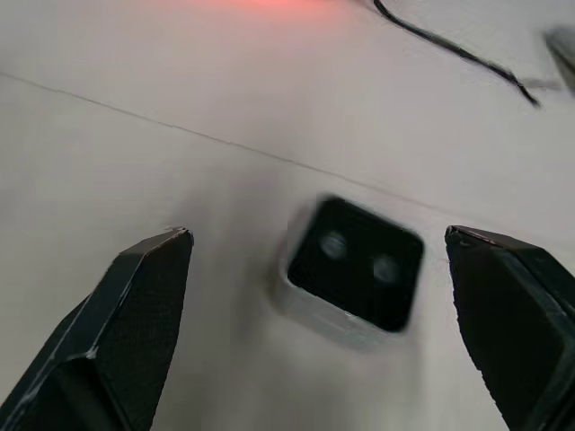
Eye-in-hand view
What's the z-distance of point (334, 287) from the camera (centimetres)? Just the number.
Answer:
11.4
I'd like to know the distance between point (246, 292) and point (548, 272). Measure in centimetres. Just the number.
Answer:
8.7
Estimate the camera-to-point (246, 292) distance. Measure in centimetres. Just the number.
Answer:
12.4
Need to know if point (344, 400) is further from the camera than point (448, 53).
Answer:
no
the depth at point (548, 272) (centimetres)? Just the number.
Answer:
6.6
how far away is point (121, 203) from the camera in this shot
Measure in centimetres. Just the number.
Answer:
13.7
